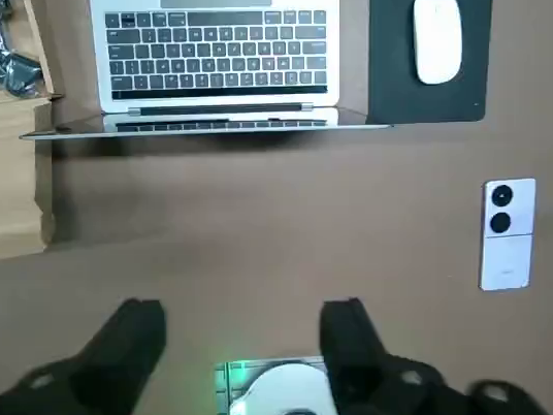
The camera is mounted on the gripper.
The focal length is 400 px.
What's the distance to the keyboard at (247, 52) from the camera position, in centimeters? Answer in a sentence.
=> The keyboard at (247, 52) is at a depth of 50.2 cm.
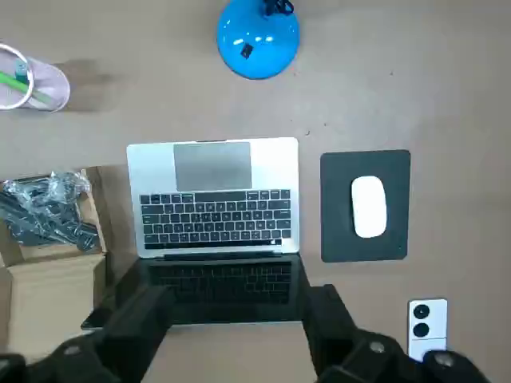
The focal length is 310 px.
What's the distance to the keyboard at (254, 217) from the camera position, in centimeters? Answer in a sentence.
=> The keyboard at (254, 217) is at a depth of 56.9 cm.
